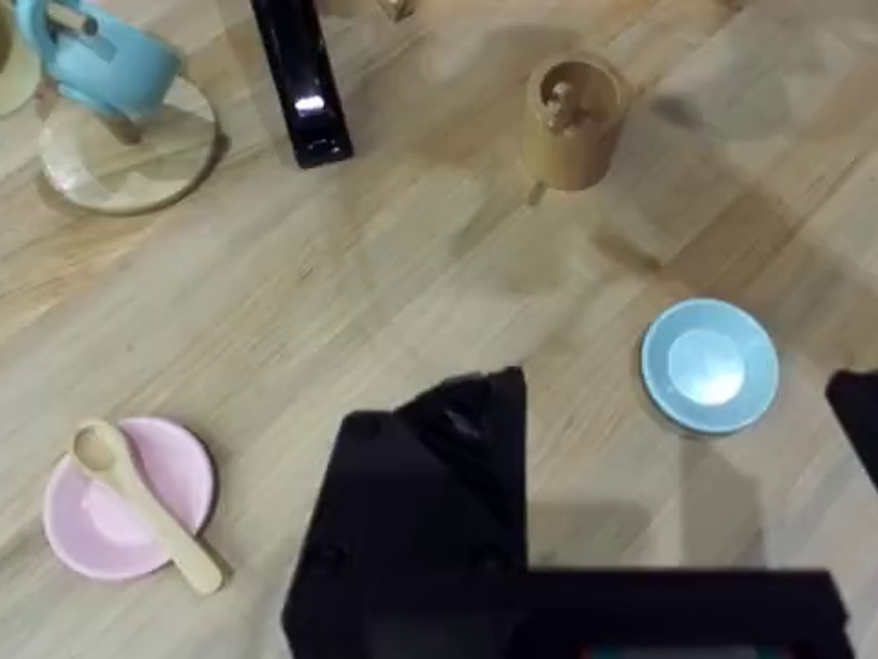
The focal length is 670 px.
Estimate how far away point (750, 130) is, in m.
0.448
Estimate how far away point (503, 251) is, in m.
0.405
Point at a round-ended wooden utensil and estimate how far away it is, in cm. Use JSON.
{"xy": [99, 451], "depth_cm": 33.3}
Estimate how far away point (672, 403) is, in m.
0.372
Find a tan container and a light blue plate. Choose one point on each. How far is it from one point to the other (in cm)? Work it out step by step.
Tan container: pixel (578, 92), depth: about 40.3 cm
Light blue plate: pixel (708, 350), depth: about 38.9 cm
Offset across the image: about 17.3 cm
Depth offset = 40.3 - 38.9 = 1.4 cm
Straight-line distance = sqrt(offset across the image^2 + depth offset^2) = sqrt(17.3^2 + 1.4^2) = 17.4 cm
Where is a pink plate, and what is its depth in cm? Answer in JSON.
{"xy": [99, 539], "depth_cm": 32.8}
